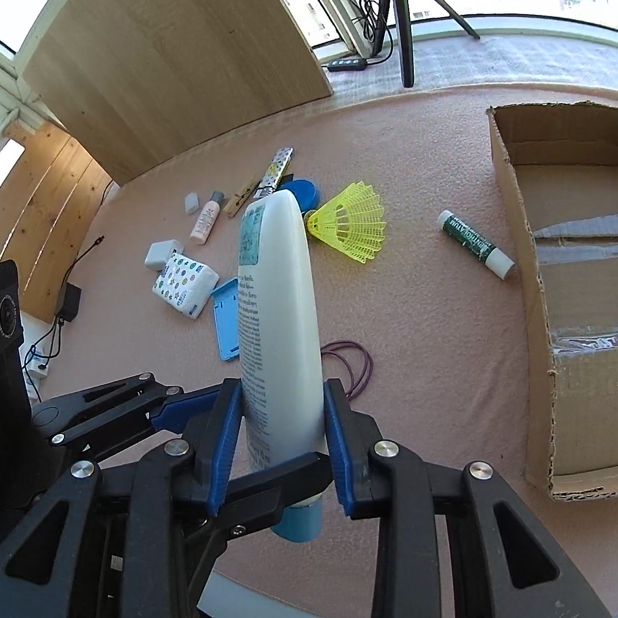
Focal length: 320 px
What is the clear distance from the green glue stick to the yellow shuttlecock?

about 4.8 cm

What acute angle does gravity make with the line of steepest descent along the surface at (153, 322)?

about 90 deg

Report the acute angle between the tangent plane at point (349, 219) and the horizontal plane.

about 76 deg

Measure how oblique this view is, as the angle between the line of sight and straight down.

about 34 deg

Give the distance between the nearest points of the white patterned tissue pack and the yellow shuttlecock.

about 11.2 cm

